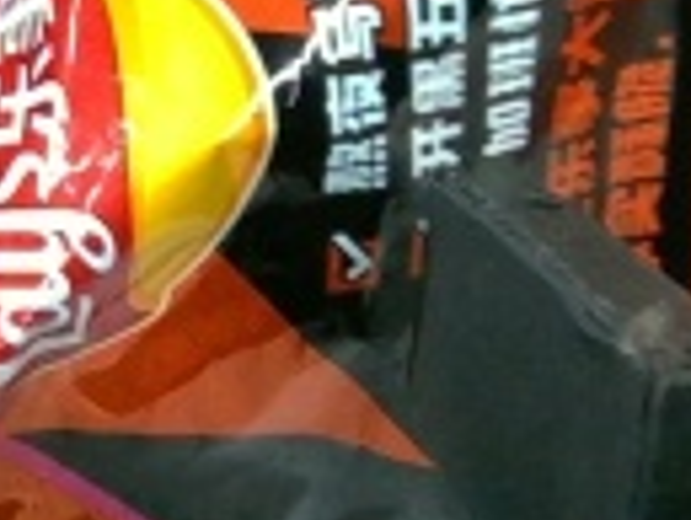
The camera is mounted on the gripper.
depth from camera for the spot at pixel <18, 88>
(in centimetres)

Around 8.6 centimetres

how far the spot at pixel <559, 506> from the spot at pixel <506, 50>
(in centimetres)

Around 3.8 centimetres

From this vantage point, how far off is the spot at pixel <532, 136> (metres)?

Around 0.099 metres

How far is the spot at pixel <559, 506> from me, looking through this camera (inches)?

Around 3.3 inches

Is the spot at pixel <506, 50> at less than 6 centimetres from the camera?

No

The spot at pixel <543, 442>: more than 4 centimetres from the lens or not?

Yes

